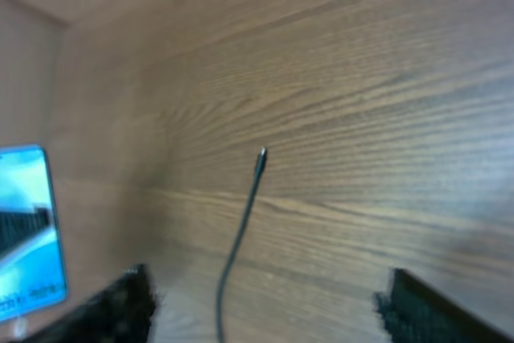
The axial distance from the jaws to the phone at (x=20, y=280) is 13.1 cm.
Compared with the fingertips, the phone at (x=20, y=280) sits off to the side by 22.7 cm left.
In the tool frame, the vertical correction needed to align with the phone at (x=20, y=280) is 13.0 cm down.
